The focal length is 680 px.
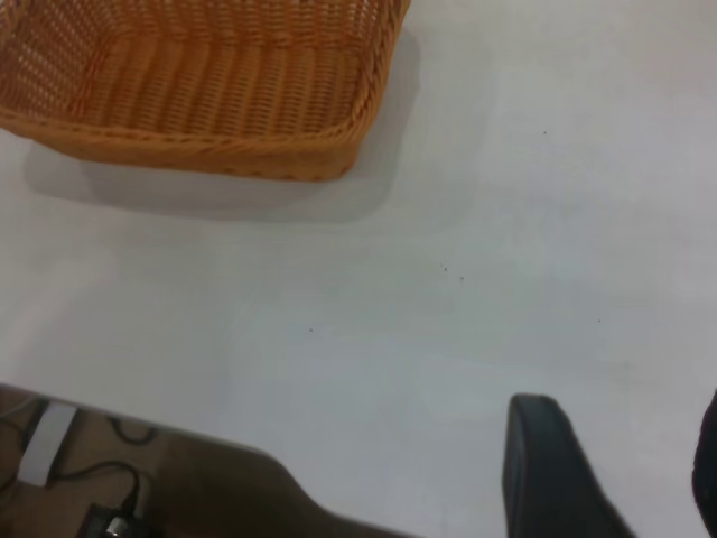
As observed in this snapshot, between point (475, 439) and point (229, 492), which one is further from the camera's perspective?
point (229, 492)

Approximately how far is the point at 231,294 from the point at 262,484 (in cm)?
74.0

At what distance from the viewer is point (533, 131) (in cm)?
50.5

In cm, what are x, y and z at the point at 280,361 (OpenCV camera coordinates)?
(-4.7, 5.7, 44.7)

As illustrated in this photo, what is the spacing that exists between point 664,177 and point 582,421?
18.7 cm

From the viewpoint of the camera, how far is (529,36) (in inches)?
21.44

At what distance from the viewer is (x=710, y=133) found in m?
0.488

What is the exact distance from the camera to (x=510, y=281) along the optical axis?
455 mm

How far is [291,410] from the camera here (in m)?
0.431

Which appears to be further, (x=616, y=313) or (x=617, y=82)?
(x=617, y=82)

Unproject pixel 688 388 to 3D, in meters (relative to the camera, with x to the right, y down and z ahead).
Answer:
(0.201, 0.068, 0.413)

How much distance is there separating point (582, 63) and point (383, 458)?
336mm

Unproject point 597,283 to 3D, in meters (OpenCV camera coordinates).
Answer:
(0.160, 0.006, 0.448)

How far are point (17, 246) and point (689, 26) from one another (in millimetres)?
537

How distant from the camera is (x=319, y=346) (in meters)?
0.448

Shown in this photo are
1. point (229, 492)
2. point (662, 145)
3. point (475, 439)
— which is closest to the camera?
point (475, 439)

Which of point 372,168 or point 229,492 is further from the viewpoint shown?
point 229,492

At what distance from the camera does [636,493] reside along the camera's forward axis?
1.280 ft

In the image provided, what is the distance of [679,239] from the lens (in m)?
0.456

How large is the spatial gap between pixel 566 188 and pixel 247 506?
0.838 m

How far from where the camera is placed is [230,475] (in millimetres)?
1142

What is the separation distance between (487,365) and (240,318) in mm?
167

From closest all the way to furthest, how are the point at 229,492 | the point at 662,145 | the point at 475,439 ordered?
1. the point at 475,439
2. the point at 662,145
3. the point at 229,492
